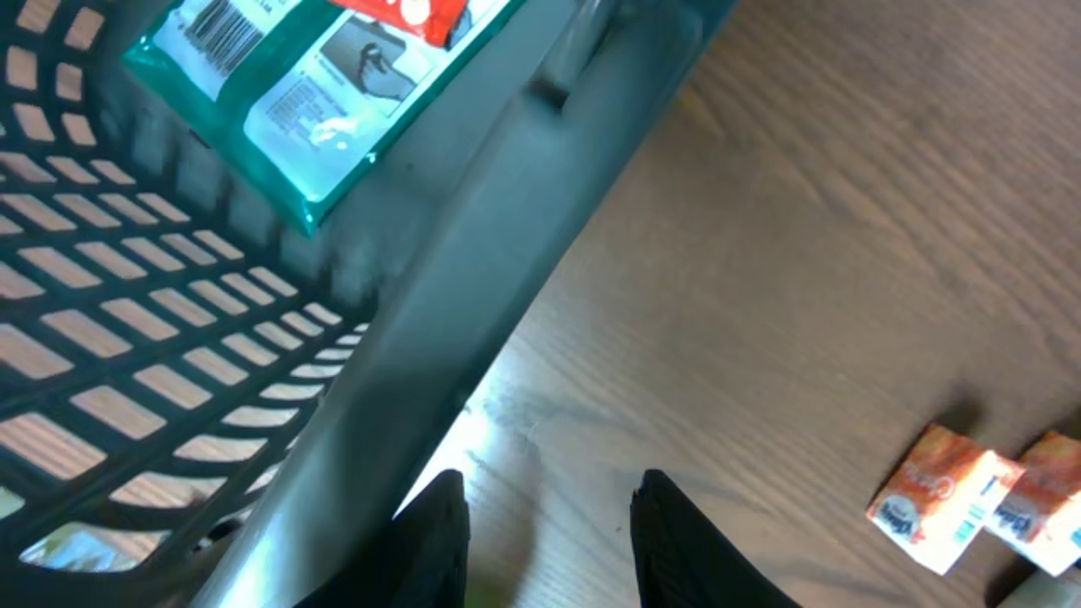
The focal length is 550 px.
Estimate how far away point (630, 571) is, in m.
0.37
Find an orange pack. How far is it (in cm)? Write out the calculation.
Location: (951, 482)
Endpoints: (902, 548), (978, 445)
Apparent size = √((978 − 902)² + (548 − 445)²) = 128 px
Actual size ≈ 7.3 cm
Distance = focal length × actual size ÷ apparent size = 550 × 7.3 ÷ 128 = 31.4 cm
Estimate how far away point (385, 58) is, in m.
0.29
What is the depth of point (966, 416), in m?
0.35
